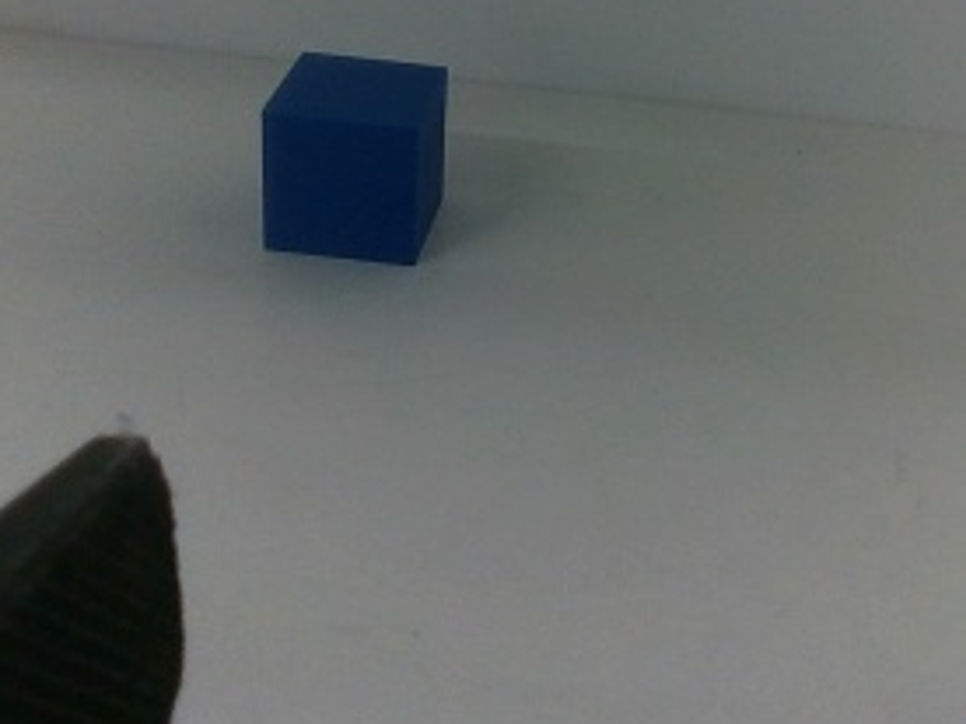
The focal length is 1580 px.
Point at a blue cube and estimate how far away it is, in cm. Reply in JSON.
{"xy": [355, 106], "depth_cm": 50.6}
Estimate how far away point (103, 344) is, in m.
0.464
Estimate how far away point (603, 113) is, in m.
0.645
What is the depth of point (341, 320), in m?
0.486
